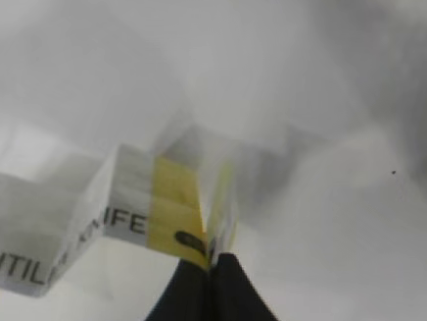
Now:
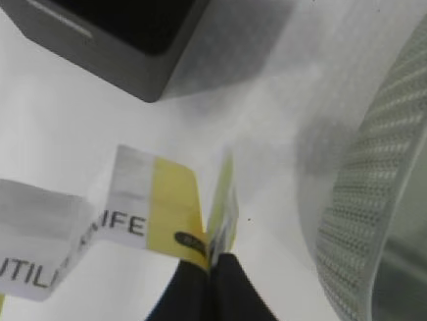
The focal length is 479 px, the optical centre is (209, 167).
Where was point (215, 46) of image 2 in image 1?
out of view
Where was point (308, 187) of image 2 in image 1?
out of view
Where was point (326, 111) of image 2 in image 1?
out of view
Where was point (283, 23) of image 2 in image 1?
out of view
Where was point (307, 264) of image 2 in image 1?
out of view
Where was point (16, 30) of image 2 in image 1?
out of view
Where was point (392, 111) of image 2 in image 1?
out of view
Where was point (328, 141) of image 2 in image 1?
out of view
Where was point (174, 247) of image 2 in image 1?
moved
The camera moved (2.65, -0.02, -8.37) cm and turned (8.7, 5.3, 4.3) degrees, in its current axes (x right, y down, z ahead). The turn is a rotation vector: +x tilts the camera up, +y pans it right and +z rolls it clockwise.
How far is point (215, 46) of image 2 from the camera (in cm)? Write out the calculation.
Match in image 1: out of view, so can't triangulate
Depth: about 24.6 cm
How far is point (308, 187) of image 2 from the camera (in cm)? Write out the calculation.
Match in image 1: out of view, so can't triangulate
Depth: about 25.2 cm
